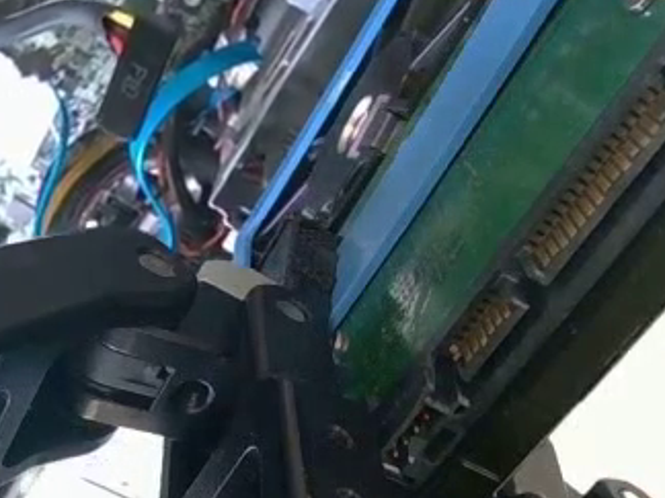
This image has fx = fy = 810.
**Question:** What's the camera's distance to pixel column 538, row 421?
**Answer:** 10.2 centimetres

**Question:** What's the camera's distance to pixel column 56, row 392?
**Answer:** 9.9 centimetres

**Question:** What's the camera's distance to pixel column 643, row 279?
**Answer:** 9.3 centimetres

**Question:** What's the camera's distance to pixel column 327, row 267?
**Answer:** 14.1 centimetres

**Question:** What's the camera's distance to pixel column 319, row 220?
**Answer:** 15.9 centimetres

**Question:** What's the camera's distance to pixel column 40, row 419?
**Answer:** 9.7 centimetres

